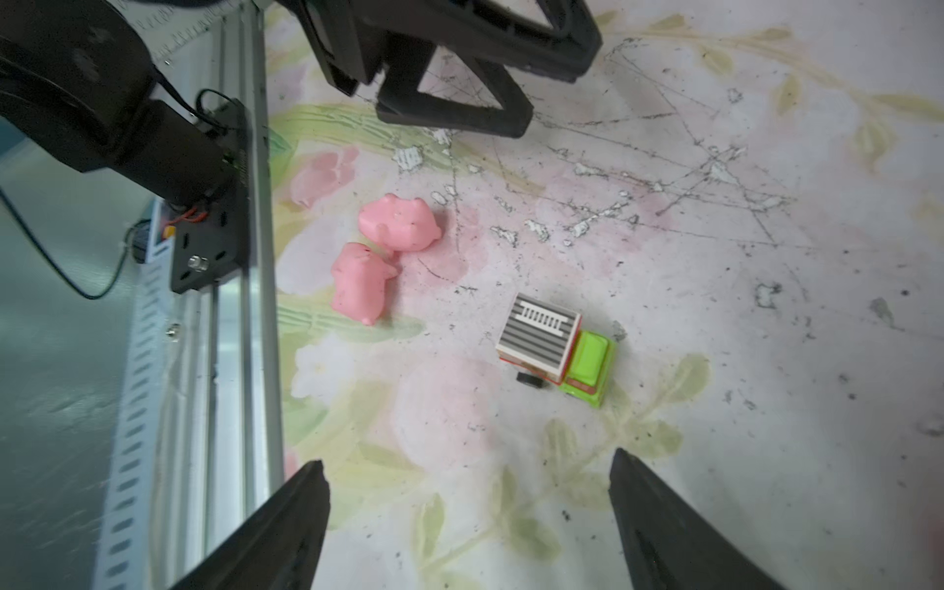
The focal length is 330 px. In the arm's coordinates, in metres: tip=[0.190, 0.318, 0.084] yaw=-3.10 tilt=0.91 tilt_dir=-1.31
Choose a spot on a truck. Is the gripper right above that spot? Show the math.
Truck: pixel (557, 346)
Going straight down, the gripper lands at: (508, 464)
Gap right in the picture ≈ 0.028 m
Gap up in the picture ≈ 0.042 m
Picture right, in the arm's axes = (cos(yaw), sin(yaw)) = (cos(-3.10), sin(-3.10)) = (-0.999, -0.042)
Picture up, in the arm's axes = (-sin(yaw), cos(yaw)) = (0.042, -0.999)
Move = gap right * picture right + gap up * picture up = 0.028 * (-0.999, -0.042) + 0.042 * (0.042, -0.999) = (-0.026, -0.043) m
Target = tip + move = (0.190, 0.318) + (-0.026, -0.043) = (0.164, 0.275) m
Length of the move = sqrt((-0.026)^2 + (-0.043)^2) = 0.050 m
Lined up (within 0.02 m)? 0.050 >= 0.02, so no
